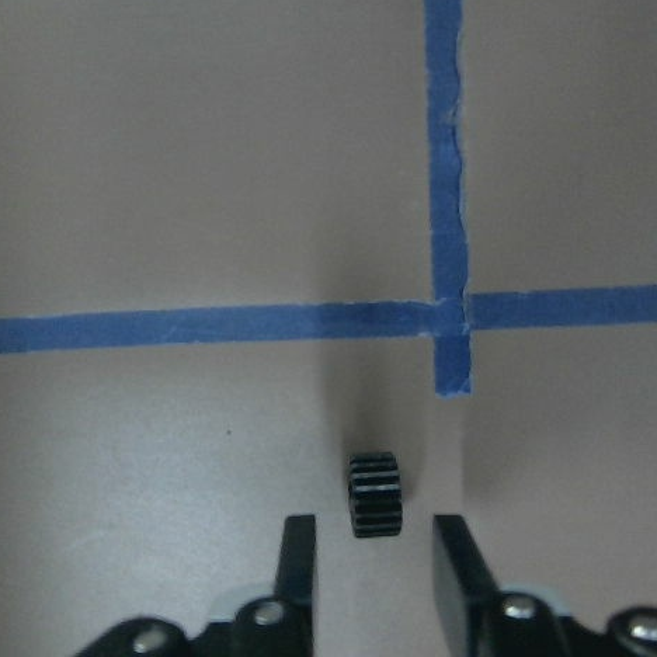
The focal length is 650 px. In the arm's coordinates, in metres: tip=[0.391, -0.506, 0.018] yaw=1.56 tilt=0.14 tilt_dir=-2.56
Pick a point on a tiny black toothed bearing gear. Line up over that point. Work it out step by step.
Tiny black toothed bearing gear: pixel (376, 492)
Where the gripper would land: (374, 542)
Error right in the image ≈ 0.001 m
Error up in the image ≈ 0.013 m
Image right, in the arm's axes = (cos(yaw), sin(yaw)) = (cos(1.56), sin(1.56)) = (0.011, 1.000)
Image up, in the arm's axes = (-sin(yaw), cos(yaw)) = (-1.000, 0.011)
Move = error right * image right + error up * image up = 0.001 * (0.011, 1.000) + 0.013 * (-1.000, 0.011) = (-0.013, 0.001) m
Target = tip + move = (0.391, -0.506) + (-0.013, 0.001) = (0.378, -0.505) m
Distance to move = sqrt((-0.013)^2 + 0.001^2) = 0.013 m
Lined up before the move (within 0.02 m)? 0.013 < 0.02, so yes
